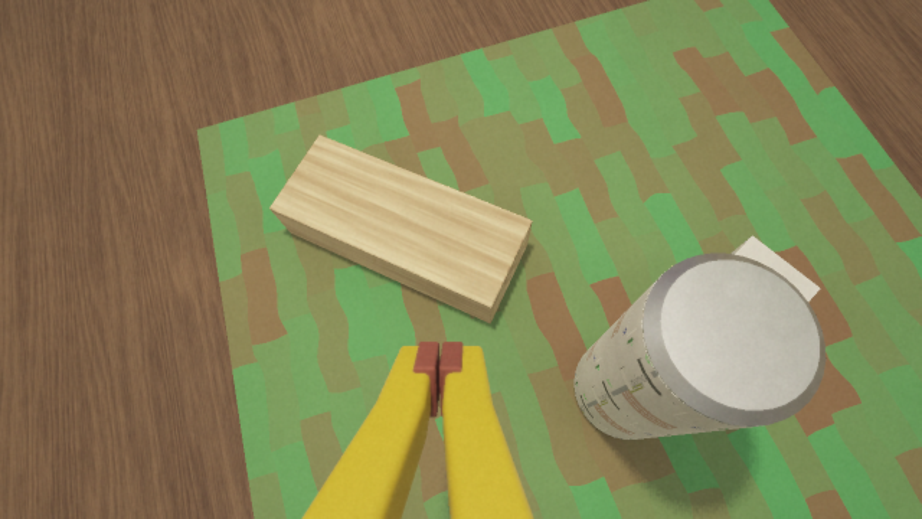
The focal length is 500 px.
Query: Must the jaws be moved left so they line up with the block @ (x=404, y=227)? (Y/N)
Result: Y
Query: Is point (x=332, y=196) still farther away than 0.19 m along the line the tool tip is pointing? (Y/N)
Result: N
Query: Would you say the can is less than 0.05 m from the gripper's fingertips? (Y/N)
Result: N
Query: The block @ (x=404, y=227): how far in front of the fingers, along the direction the hand points in m?
Result: 0.141
